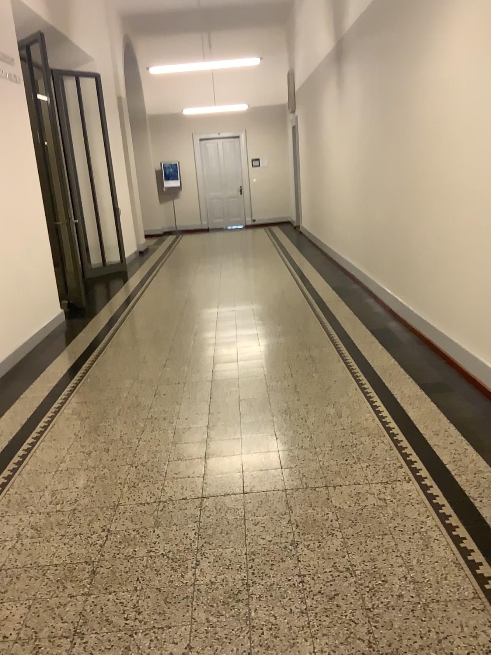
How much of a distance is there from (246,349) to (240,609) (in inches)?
119

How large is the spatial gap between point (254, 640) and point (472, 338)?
2.61 meters

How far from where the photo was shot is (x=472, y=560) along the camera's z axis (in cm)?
223

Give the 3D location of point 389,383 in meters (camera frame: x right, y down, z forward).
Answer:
(1.00, 0.38, 4.07)

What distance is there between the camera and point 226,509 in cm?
272

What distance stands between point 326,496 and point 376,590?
0.66m

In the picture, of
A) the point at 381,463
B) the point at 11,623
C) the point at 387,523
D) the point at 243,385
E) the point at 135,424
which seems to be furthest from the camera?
the point at 243,385

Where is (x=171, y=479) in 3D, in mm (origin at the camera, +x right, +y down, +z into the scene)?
(-379, 778, 3023)

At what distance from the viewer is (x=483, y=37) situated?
3360 mm

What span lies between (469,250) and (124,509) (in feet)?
8.62

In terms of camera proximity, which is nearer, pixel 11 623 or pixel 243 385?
pixel 11 623

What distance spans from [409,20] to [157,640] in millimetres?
4664

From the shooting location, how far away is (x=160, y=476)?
3059 millimetres

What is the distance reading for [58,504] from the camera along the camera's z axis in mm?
2880

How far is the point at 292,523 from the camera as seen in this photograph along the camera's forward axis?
2567 millimetres

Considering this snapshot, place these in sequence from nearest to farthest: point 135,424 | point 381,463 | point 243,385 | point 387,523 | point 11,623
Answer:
point 11,623
point 387,523
point 381,463
point 135,424
point 243,385

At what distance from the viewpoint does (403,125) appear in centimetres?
490

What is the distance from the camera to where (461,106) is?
12.2ft

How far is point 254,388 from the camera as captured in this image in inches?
163

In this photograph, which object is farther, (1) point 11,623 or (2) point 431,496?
(2) point 431,496

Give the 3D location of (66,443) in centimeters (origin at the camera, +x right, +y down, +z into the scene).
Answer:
(-107, 69, 353)

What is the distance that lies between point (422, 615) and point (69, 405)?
2810 mm
